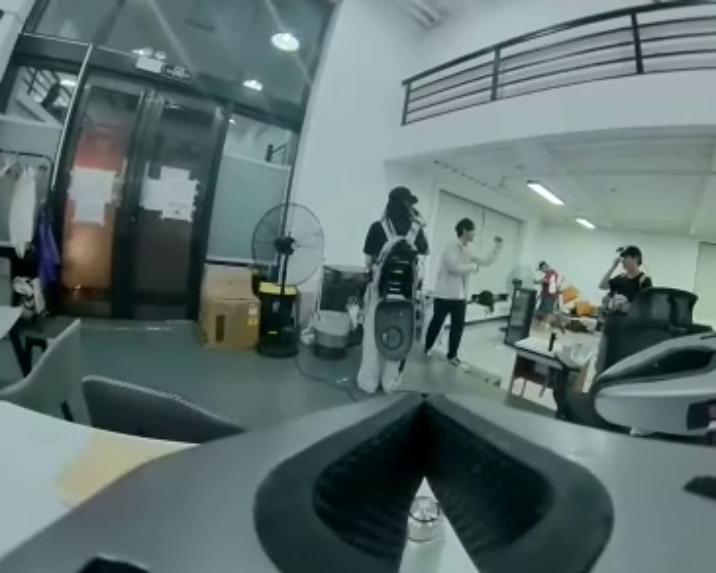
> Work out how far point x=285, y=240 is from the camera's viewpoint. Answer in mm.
approximately 2819 mm
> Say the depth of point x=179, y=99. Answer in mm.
approximately 2664 mm
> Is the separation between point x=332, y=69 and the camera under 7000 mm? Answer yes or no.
yes
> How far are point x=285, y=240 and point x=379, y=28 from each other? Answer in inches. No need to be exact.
approximately 127 in
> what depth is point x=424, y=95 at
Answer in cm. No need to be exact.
approximately 334 cm
